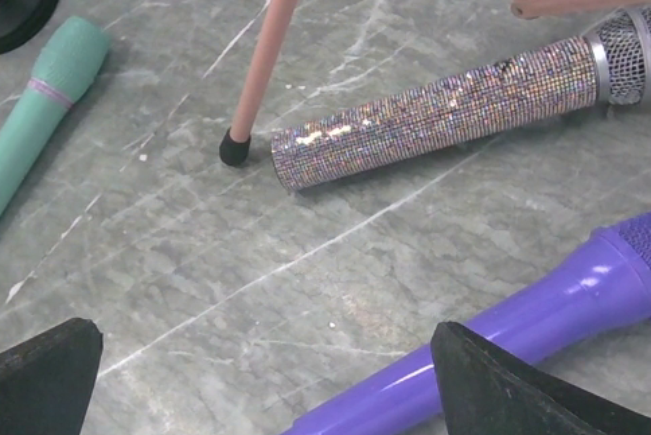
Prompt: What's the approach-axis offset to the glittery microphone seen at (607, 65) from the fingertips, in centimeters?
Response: Estimated 19.2 cm.

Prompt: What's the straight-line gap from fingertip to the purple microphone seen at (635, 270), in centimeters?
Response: About 19.8 cm straight-line.

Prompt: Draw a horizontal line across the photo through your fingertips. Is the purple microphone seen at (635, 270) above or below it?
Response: In the photo, the purple microphone seen at (635, 270) is above the fingertips.

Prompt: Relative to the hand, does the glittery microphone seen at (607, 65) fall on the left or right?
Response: I'd say right.

